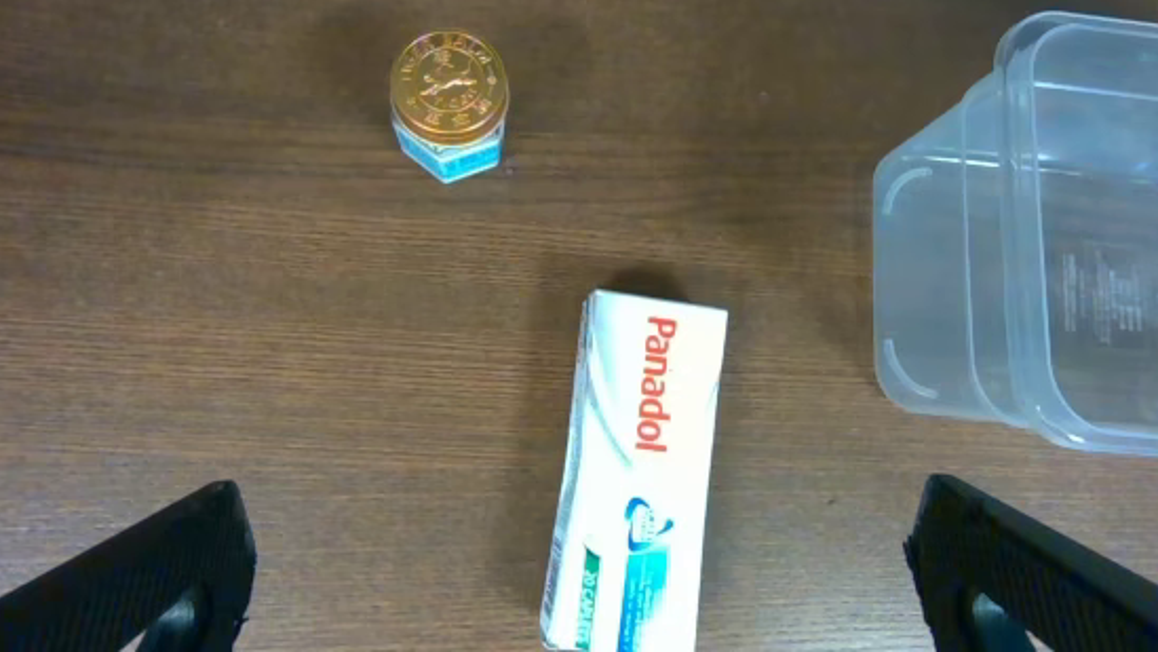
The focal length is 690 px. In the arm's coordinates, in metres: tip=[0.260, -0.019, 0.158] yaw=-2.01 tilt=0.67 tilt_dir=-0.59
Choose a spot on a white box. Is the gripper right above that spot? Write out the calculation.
White box: at (621, 585)
Where the gripper would land: (530, 451)
Error right in the image ≈ 0.030 m
Error up in the image ≈ -0.042 m
Image right, in the arm's axes = (cos(yaw), sin(yaw)) = (cos(-2.01), sin(-2.01)) = (-0.425, -0.905)
Image up, in the arm's axes = (-sin(yaw), cos(yaw)) = (0.905, -0.425)
Move = error right × image right + error up × image up = 0.030 × (-0.425, -0.905) + (-0.042) × (0.905, -0.425) = (-0.051, -0.009) m
New position = tip + move = (0.260, -0.019) + (-0.051, -0.009) = (0.209, -0.028) m
Distance to move = √((-0.051)² + (-0.009)²) = 0.052 m
Lined up (within 0.02 m)? 0.052 ≥ 0.02, so no
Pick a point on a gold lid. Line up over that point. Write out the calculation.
Gold lid: at (448, 74)
Where the gripper would land: (530, 451)
Error right in the image ≈ -0.034 m
Error up in the image ≈ 0.126 m
Image right, in the arm's axes = (cos(yaw), sin(yaw)) = (cos(-2.01), sin(-2.01)) = (-0.425, -0.905)
Image up, in the arm's axes = (-sin(yaw), cos(yaw)) = (0.905, -0.425)
Move = error right × image right + error up × image up = -0.034 × (-0.425, -0.905) + 0.126 × (0.905, -0.425) = (0.128, -0.023) m
New position = tip + move = (0.260, -0.019) + (0.128, -0.023) = (0.388, -0.042) m
Distance to move = √(0.128² + (-0.023)²) = 0.130 m
Already lined up (within 0.02 m)? 0.130 ≥ 0.02, so no
